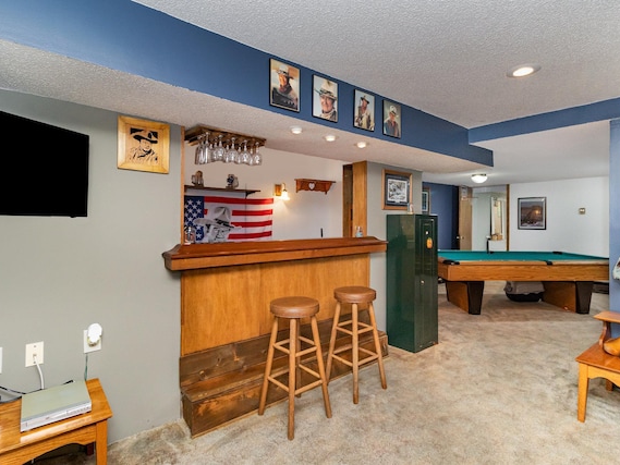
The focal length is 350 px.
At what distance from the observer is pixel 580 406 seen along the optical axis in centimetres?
219

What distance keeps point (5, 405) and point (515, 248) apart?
8.06m

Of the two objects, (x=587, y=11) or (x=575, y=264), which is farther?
(x=575, y=264)

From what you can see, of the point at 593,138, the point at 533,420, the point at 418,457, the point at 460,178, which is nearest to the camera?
the point at 418,457

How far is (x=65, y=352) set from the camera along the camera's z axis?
6.10 ft

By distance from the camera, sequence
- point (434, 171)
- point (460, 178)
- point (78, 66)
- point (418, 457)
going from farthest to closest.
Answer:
point (460, 178)
point (434, 171)
point (418, 457)
point (78, 66)

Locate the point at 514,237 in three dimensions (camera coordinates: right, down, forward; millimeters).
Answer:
(4294, 111, 7316)

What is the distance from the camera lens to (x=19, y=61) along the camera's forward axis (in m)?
1.36

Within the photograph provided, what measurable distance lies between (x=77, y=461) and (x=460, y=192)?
24.7ft

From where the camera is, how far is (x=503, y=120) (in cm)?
322

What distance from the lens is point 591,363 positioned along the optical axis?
2.19 metres

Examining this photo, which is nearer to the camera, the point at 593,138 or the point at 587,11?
the point at 587,11

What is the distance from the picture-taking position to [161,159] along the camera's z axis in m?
2.13

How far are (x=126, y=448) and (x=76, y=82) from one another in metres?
1.91

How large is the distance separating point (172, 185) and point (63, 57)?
95 centimetres

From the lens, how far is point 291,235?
580 centimetres

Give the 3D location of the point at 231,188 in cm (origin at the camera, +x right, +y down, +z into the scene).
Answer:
(-111, -62, 495)

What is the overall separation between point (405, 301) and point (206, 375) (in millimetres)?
2006

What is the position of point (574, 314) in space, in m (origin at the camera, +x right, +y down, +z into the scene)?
(3.59, 1.11, 4.73)

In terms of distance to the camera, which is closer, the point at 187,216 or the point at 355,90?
the point at 355,90

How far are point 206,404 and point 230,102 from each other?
5.71 ft

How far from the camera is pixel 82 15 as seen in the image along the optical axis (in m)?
1.35

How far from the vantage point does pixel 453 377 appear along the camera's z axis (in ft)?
9.29
